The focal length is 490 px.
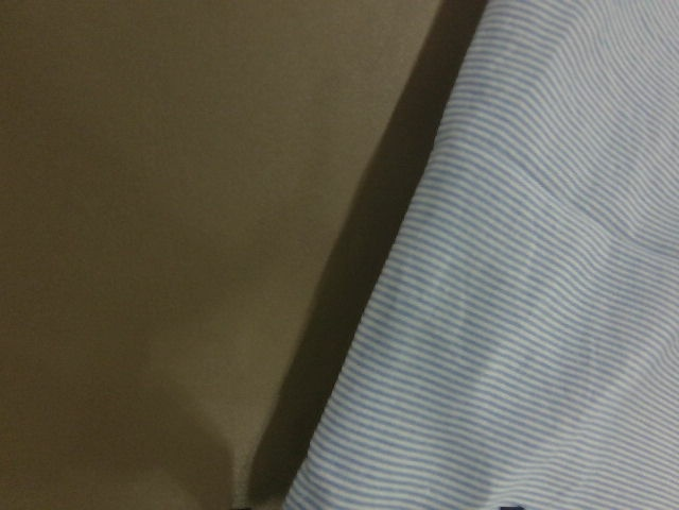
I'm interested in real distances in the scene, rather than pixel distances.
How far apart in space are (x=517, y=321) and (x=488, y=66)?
0.260 feet

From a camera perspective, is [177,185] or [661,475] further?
[661,475]

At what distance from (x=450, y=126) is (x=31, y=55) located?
0.11 meters

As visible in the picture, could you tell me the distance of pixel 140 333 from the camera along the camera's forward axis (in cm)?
13.1

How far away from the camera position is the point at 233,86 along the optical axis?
134 mm

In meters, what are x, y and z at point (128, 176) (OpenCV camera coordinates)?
(-0.054, -0.021, 0.127)

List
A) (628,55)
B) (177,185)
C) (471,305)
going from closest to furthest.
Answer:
(177,185)
(471,305)
(628,55)

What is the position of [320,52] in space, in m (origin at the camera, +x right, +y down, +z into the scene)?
(-0.005, -0.059, 0.141)

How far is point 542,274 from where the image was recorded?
0.16 m

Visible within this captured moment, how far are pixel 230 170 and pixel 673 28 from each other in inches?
6.92

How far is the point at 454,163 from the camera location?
0.14 m

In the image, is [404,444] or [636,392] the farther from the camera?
[636,392]

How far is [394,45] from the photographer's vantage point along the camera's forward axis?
0.490 ft

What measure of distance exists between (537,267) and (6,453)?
6.26 inches

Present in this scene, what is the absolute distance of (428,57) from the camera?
154mm

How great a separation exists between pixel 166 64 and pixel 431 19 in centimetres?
8.1

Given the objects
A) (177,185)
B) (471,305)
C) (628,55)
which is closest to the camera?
(177,185)

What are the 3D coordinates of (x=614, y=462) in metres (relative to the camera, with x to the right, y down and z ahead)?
(0.101, 0.075, 0.180)

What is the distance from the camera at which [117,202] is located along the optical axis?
0.13 metres

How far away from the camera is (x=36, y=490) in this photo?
12.6cm

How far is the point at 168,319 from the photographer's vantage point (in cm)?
13.3

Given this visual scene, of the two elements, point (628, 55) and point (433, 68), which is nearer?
point (433, 68)

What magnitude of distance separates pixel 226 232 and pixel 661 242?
0.525 feet
